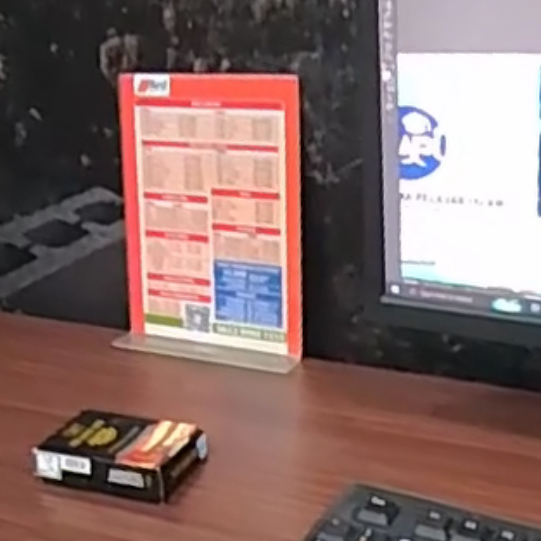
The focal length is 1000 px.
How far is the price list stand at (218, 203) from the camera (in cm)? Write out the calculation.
Endpoints: (213, 74), (207, 361)
Actual size ≈ 21.8 cm
Apparent size = √((213 − 207)² + (361 − 74)²) = 287 px
Depth = focal length × actual size ÷ apparent size = 1000 × 21.8 ÷ 287 = 76.0 cm
